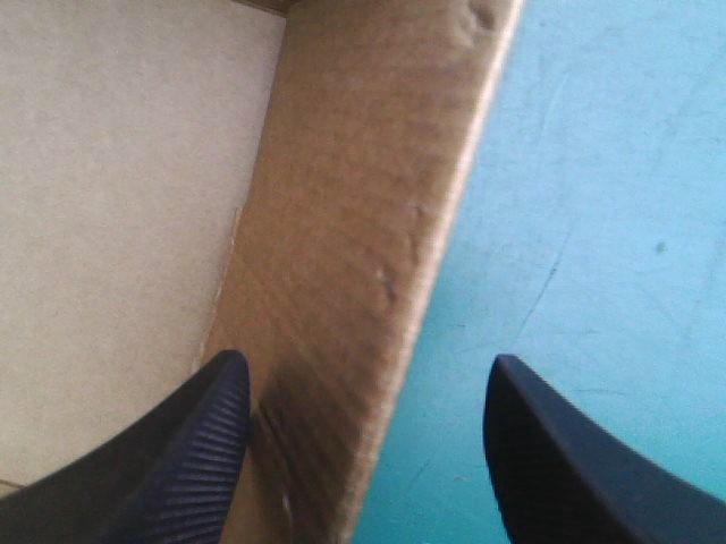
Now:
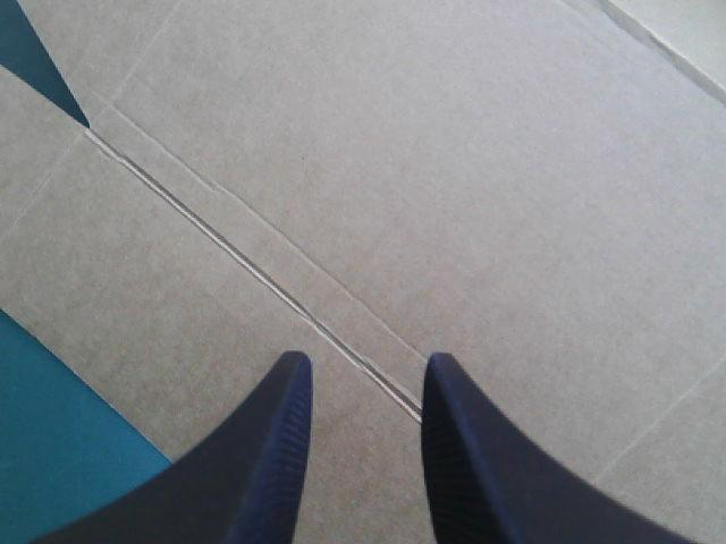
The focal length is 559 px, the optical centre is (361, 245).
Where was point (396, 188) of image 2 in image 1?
out of view
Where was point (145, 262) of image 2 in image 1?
out of view
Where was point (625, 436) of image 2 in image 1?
out of view
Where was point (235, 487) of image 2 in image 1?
on the gripper
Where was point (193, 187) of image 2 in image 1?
out of view
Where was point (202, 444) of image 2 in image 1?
on the gripper
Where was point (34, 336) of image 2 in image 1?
out of view
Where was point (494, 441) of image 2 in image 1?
on the gripper
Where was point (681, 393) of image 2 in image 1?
out of view
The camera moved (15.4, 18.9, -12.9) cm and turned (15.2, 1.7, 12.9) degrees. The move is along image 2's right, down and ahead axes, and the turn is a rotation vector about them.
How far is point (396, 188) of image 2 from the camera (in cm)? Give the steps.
Same point in image 1: out of view, so can't triangulate
Depth by eye ~ 30.4 cm
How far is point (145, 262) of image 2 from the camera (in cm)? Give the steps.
Same point in image 1: out of view, so can't triangulate
Depth by eye ~ 29.0 cm
